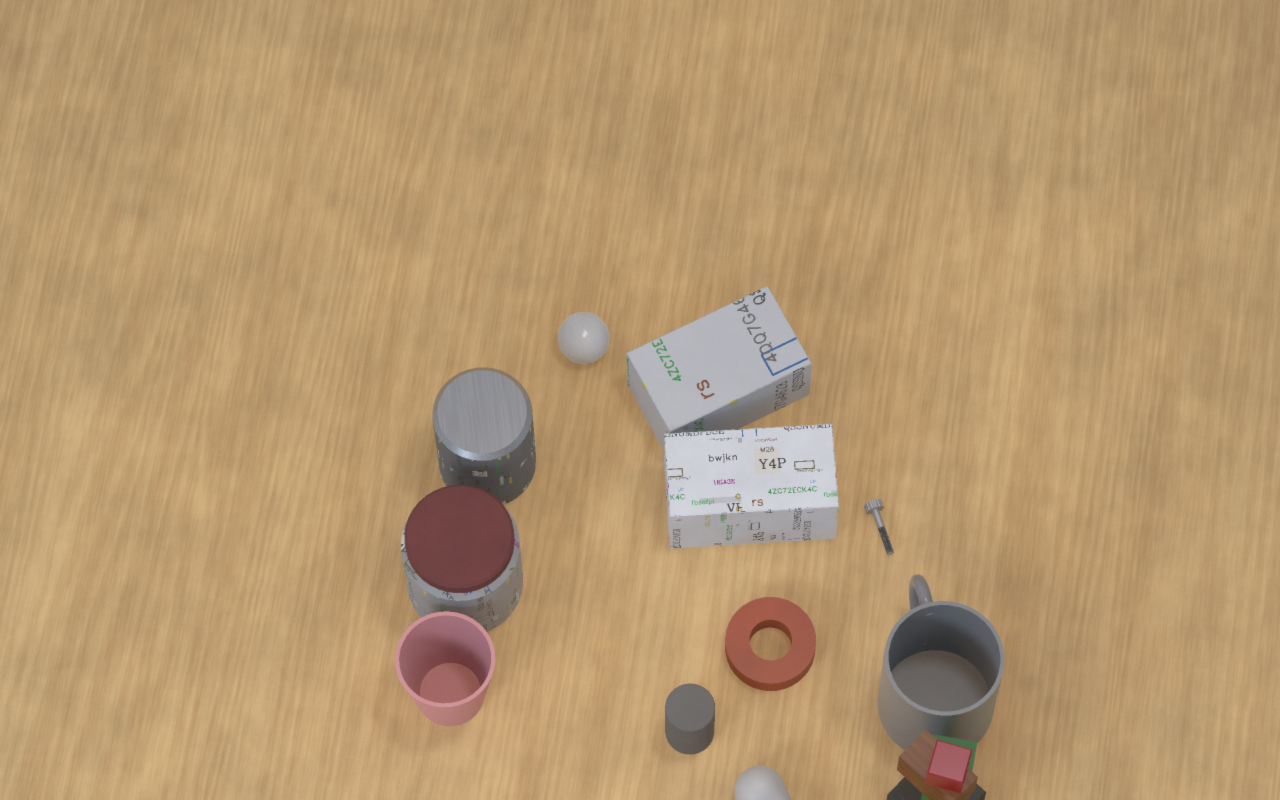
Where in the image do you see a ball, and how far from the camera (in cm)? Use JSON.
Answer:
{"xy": [583, 337], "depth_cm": 332.1}

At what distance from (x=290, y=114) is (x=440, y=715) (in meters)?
0.526

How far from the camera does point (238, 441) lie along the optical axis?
131.21 inches

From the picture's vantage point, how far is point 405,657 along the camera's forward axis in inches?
126.04

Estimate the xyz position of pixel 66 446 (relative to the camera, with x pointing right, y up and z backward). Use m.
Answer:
(-0.438, -0.036, -3.332)

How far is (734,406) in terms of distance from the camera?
10.772 ft

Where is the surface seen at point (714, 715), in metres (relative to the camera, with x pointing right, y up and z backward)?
(0.055, -0.231, -3.196)

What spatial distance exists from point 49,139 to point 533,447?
1.569ft

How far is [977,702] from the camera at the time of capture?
3139 millimetres

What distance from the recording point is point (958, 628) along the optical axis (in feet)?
10.525

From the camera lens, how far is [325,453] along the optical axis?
3.329 meters

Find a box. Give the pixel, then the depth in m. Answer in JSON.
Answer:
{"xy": [751, 486], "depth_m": 3.240}

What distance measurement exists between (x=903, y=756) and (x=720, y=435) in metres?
0.300

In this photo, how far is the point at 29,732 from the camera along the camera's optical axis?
325.0 centimetres

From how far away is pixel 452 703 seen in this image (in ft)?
10.397

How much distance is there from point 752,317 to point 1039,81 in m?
0.330
